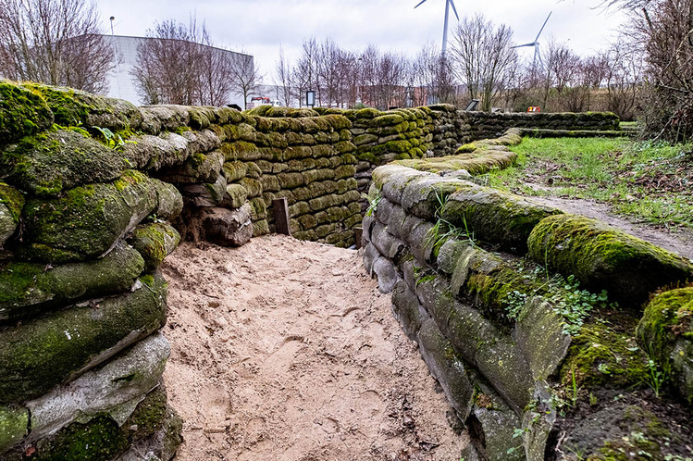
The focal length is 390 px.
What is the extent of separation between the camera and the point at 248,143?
5.92 meters

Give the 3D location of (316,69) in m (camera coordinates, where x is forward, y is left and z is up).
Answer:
(26.98, 2.08, 11.03)

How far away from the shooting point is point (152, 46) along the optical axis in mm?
16897

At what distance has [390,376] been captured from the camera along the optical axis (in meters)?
2.69

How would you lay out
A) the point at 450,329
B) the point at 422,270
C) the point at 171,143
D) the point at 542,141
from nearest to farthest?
the point at 450,329, the point at 422,270, the point at 171,143, the point at 542,141

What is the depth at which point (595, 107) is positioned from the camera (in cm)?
2255

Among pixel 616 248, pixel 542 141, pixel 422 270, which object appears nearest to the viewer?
pixel 616 248

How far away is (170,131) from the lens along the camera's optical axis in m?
3.71

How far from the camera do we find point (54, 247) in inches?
63.4

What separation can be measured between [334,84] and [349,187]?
19997 millimetres

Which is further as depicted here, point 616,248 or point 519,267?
point 519,267

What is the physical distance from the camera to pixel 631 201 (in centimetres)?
407

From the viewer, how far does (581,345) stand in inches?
51.9

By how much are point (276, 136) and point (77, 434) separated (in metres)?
5.60

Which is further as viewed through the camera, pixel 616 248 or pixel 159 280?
pixel 159 280

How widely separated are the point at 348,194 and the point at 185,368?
20.2 feet

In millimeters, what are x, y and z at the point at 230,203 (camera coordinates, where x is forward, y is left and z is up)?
(4765, 1440, 337)

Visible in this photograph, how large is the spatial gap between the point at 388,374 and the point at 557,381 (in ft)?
5.13

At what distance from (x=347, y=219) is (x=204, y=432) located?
20.9 ft

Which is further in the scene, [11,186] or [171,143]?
[171,143]

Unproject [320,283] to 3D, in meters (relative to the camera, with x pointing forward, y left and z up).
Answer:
(4.37, 0.30, -0.60)

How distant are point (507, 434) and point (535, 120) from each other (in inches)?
744

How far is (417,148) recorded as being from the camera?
34.1 feet
